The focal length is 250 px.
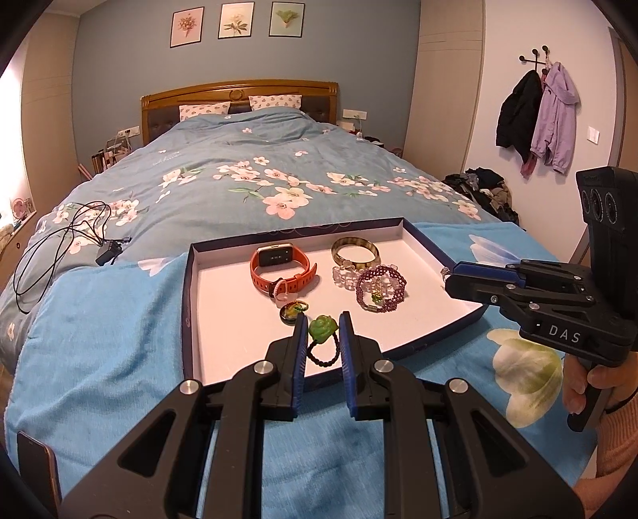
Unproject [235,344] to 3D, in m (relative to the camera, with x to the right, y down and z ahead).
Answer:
(-0.076, 0.076, 0.197)

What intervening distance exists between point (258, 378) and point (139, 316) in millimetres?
203

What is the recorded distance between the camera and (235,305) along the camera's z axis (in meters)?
0.233

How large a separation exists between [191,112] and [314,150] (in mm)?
1270

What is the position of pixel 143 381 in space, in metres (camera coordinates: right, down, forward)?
(-0.150, 0.104, 0.145)

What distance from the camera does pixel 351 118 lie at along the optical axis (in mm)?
2144

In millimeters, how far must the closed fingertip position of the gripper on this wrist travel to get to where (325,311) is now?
110

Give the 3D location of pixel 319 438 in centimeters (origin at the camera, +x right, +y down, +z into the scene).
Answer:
(-0.1, 12.8, 13.9)

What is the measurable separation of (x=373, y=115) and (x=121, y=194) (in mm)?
2317

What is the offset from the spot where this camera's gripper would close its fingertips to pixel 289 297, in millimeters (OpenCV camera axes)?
(-31, 5, 106)

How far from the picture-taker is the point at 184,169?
0.711m

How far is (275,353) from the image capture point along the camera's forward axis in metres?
0.091

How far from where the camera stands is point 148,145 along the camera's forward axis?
3.858ft

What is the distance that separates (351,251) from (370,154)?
100.6 centimetres

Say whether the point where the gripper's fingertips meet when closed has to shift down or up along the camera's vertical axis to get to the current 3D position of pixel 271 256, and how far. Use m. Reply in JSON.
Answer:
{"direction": "up", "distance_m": 0.035}

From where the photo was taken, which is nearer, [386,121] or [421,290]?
[421,290]

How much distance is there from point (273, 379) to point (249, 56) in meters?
2.377

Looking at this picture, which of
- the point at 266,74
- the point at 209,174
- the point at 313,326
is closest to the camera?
the point at 313,326

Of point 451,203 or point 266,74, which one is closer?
point 451,203

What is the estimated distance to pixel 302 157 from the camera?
3.393 ft

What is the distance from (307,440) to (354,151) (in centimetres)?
127.0

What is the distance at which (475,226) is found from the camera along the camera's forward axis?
1.419ft

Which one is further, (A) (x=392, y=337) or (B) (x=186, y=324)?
(A) (x=392, y=337)

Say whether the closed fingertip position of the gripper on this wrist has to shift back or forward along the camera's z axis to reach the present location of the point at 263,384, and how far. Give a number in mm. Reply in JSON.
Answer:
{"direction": "back", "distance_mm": 58}

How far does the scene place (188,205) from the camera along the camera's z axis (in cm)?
48.0

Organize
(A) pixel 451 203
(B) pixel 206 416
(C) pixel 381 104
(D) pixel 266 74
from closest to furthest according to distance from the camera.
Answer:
(B) pixel 206 416
(A) pixel 451 203
(D) pixel 266 74
(C) pixel 381 104

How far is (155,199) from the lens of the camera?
22.77 inches
